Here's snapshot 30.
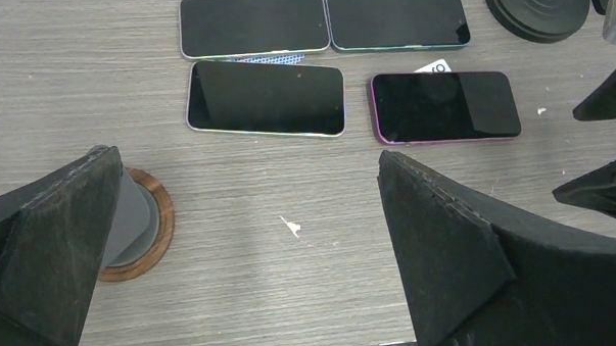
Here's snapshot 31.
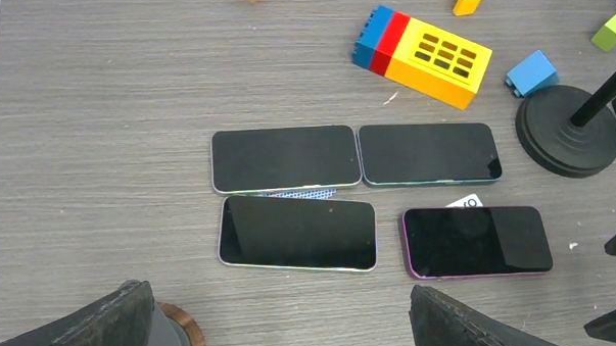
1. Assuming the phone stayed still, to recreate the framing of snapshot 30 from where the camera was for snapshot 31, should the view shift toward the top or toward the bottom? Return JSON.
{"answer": "toward the bottom"}
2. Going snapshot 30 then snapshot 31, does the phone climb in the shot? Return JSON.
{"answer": "no"}
